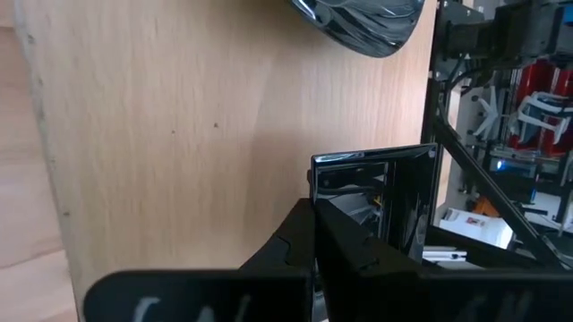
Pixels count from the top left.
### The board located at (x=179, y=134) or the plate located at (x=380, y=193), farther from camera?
The plate.

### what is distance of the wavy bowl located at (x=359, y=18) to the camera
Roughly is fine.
Roughly 9 centimetres.

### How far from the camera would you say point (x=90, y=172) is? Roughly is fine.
Roughly 7 centimetres.

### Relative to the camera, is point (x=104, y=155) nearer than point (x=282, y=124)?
Yep.

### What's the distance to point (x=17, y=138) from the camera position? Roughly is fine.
Roughly 17 centimetres.

